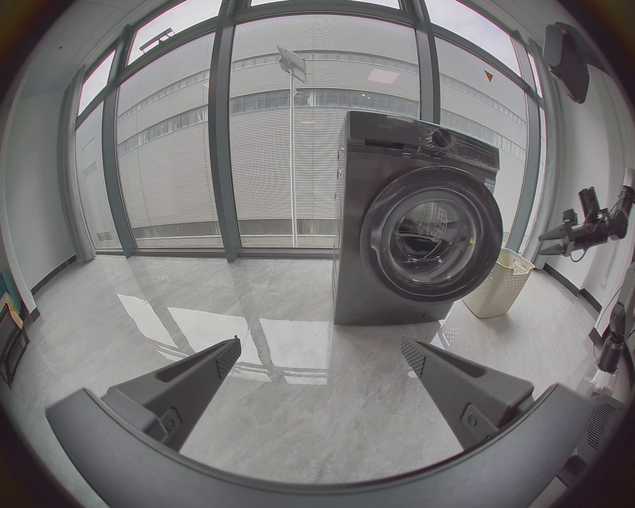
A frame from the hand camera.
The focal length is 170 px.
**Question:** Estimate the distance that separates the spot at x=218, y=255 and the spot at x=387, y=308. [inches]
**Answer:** Just about 54.0 in.

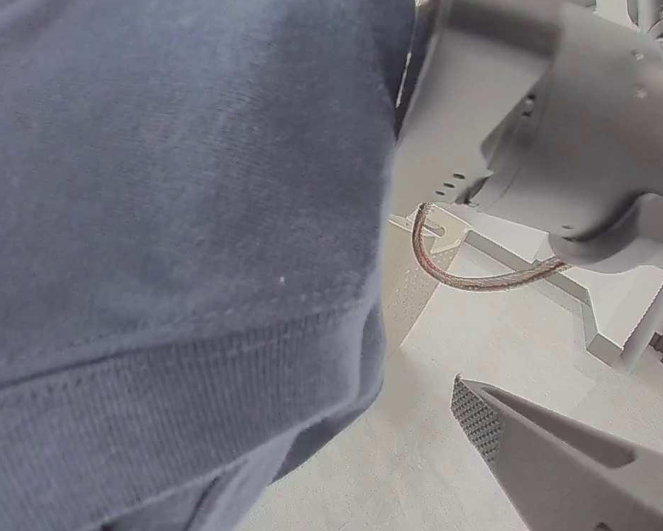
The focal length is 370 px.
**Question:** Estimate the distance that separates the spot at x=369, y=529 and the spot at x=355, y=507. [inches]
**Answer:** Just about 1.5 in.

